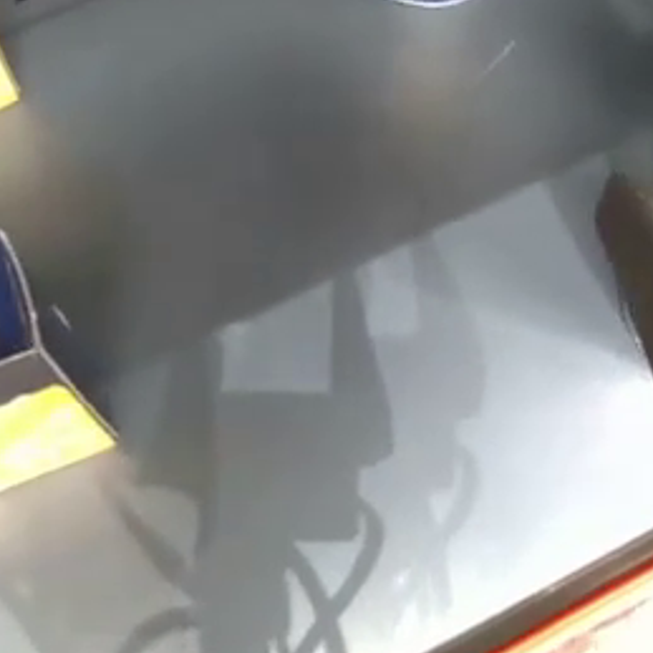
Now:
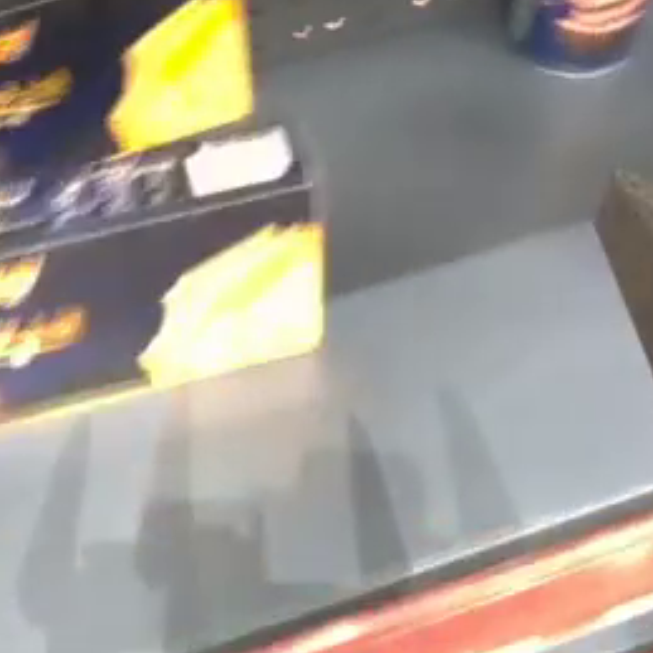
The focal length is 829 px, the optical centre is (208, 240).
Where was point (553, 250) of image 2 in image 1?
[404, 271]
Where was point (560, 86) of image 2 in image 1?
[419, 20]
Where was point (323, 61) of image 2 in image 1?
[106, 4]
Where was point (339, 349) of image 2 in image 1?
[142, 444]
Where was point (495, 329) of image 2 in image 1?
[333, 394]
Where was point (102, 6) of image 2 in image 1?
out of view
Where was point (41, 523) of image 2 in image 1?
out of view
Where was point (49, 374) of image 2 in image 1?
out of view
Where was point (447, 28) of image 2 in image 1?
out of view
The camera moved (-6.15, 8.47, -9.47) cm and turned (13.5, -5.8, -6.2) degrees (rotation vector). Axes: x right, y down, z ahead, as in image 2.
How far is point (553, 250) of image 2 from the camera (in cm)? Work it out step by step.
Match in image 1: (404, 271)
Lens distortion: small
Corrected for the turn = (404, 271) rotated by (-13.5, 5.8, 6.2) degrees = (490, 504)
Disparity in y = 504 - 250 = 254 px
Pixels from centre = 504 - 240 = 264 px
Depth = (focal length * move down - pixels from centre * move ahead) / disparity = (829 * 8.47 - 264 * (-9.47)) / 254 = (7021.63 - (-2500.08)) / 254 = 9521.71 / 254 = 37.5 cm
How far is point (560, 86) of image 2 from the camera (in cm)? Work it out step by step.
Match in image 1: (419, 20)
Lens distortion: small
Corrected for the turn = (419, 20) rotated by (-13.5, 5.8, 6.2) degrees = (515, 245)
Disparity in y = 245 - 86 = 159 px
Pixels from centre = 245 - 240 = 5 px
Depth = (focal length * move down - pixels from centre * move ahead) / disparity = (829 * 8.47 - 5 * (-9.47)) / 159 = (7021.63 - (-47.35)) / 159 = 7068.98 / 159 = 44.5 cm
